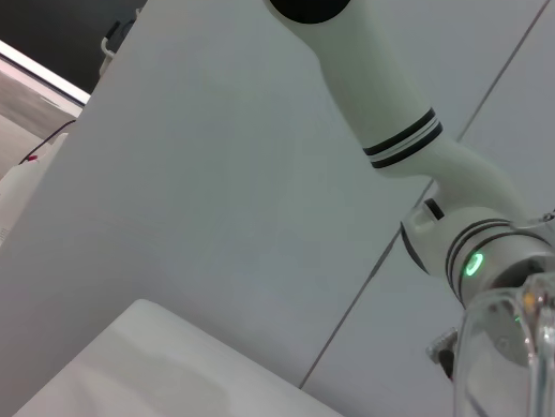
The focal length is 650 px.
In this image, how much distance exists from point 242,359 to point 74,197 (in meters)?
0.264

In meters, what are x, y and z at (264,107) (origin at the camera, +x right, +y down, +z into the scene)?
(-0.015, -0.113, 0.723)

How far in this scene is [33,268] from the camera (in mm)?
762

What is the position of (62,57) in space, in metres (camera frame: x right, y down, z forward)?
(-1.262, -0.893, 3.902)

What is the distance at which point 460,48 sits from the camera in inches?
27.53

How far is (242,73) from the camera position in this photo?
71.9 centimetres

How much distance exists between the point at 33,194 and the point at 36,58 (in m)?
3.456

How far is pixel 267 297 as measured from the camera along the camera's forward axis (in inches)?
29.86

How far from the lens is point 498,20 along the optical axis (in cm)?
69.3

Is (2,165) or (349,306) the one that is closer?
(349,306)

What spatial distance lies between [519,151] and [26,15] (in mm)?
3764

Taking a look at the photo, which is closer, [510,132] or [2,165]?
[510,132]

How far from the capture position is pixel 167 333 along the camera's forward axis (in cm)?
66.9

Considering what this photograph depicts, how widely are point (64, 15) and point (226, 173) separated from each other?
3.524 m

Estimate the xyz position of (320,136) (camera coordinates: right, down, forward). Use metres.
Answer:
(0.049, -0.081, 0.724)

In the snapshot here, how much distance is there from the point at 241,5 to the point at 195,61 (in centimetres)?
7.9

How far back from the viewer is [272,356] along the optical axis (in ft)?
2.524

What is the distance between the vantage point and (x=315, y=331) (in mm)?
763

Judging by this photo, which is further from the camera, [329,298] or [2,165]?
[2,165]

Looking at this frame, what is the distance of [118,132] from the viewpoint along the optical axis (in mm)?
736

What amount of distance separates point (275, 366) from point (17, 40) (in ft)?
12.034
